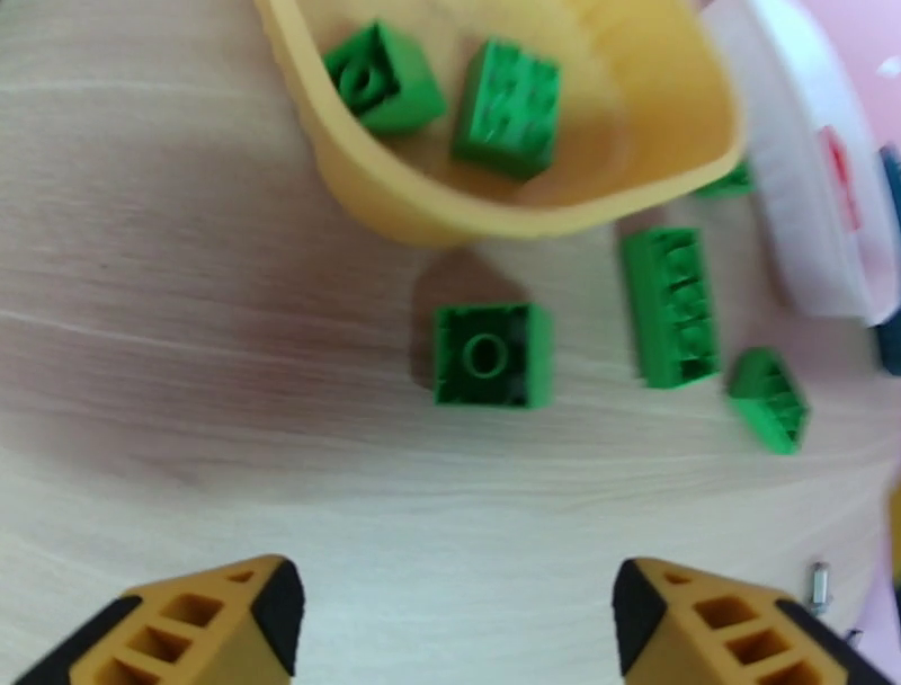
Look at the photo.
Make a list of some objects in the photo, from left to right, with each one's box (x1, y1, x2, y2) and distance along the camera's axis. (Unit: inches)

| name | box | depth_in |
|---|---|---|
| yellow plastic bin | [256, 0, 744, 247] | 6.8 |
| green toy brick | [324, 21, 447, 134] | 4.9 |
| green toy brick | [435, 303, 553, 409] | 5.7 |
| green toy brick | [452, 38, 560, 180] | 5.7 |
| green toy brick | [621, 229, 720, 389] | 6.9 |
| green toy brick | [695, 160, 756, 198] | 7.7 |
| green toy brick | [729, 347, 809, 455] | 7.8 |

